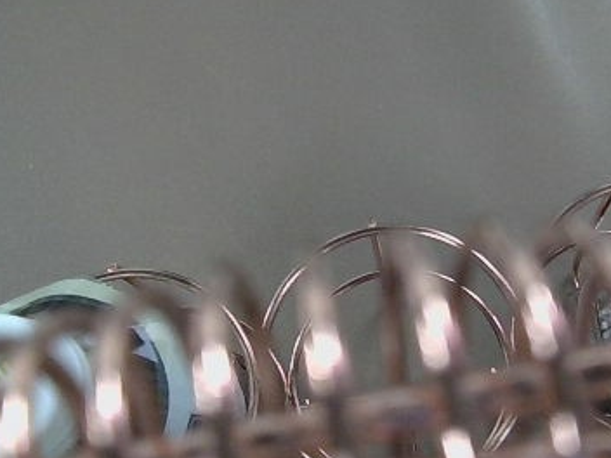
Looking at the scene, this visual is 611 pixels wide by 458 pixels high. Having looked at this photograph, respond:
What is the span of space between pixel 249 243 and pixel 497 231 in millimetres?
120

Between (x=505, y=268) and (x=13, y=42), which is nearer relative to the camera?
(x=505, y=268)

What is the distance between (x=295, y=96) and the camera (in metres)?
0.418

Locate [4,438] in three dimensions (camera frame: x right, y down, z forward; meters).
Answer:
(-0.063, 0.044, 0.177)

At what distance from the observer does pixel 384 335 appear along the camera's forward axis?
14.66 inches

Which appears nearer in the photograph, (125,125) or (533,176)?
(533,176)

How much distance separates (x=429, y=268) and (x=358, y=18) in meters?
0.142

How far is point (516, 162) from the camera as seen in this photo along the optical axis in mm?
390

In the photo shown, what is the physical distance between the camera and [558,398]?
17.8 centimetres

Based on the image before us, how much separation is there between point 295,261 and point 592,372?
22.2 cm

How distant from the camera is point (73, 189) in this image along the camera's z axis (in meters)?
0.418

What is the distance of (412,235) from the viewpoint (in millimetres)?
382

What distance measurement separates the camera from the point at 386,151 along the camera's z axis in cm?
40.1

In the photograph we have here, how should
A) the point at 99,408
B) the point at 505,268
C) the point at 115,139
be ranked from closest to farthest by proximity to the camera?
the point at 99,408, the point at 505,268, the point at 115,139

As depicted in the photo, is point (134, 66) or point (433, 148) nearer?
point (433, 148)

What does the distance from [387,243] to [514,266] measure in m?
0.061

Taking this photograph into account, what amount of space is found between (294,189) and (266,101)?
51 mm

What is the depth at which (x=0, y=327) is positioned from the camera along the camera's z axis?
0.598 feet

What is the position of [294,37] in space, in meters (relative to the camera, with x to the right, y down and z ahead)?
(-0.005, -0.100, 0.429)

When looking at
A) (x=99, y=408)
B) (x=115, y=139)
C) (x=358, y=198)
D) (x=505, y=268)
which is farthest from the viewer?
(x=115, y=139)

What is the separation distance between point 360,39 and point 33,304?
0.258 metres

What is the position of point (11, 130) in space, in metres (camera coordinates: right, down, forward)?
(-0.149, -0.050, 0.433)

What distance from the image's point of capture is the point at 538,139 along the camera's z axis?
0.392m
